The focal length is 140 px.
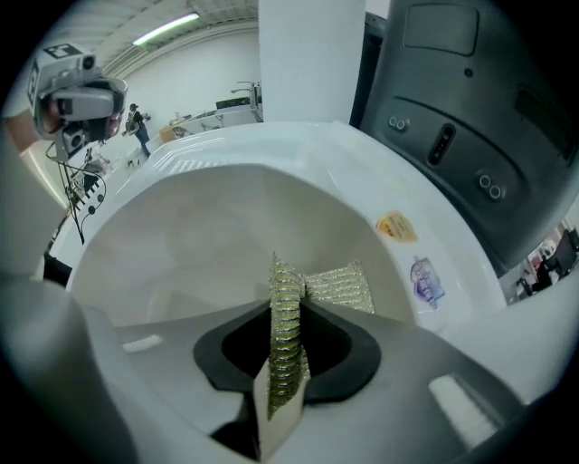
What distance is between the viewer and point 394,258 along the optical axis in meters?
0.093

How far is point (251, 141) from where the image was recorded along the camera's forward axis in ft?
0.812

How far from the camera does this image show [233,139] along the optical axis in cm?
24.8

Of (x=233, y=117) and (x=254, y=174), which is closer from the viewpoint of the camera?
(x=254, y=174)

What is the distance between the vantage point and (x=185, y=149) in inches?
9.41

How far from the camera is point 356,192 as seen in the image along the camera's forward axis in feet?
0.463

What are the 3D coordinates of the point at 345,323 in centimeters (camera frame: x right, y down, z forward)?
(3.1, 5.1, 6.3)

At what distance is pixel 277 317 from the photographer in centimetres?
8.7

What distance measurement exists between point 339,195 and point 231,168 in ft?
0.400

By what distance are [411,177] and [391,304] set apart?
0.168 meters

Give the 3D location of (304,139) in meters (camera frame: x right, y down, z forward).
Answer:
(0.033, -0.187, 0.247)

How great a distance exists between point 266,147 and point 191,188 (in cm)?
18.0

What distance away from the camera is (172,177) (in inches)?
4.86

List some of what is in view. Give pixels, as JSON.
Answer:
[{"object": "scrubber", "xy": [340, 285]}]

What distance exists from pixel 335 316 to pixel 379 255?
57 mm

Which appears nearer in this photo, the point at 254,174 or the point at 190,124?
the point at 254,174

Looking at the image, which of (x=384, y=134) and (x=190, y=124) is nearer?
(x=384, y=134)

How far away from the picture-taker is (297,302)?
3.77 inches
